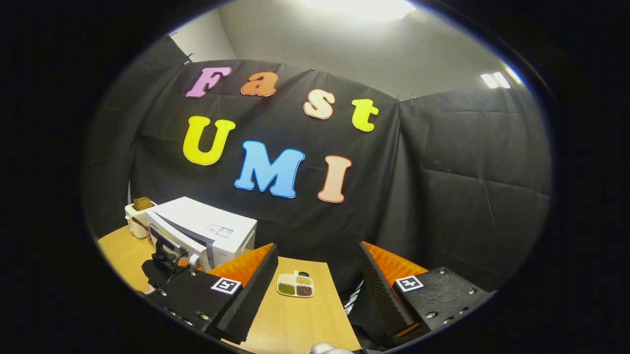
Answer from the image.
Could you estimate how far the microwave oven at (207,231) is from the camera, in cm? 41.7
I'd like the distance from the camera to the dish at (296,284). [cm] 51.8
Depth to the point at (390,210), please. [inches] 31.3
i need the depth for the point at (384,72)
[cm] 98.4
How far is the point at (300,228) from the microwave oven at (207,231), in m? 0.542
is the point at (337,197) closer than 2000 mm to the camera yep
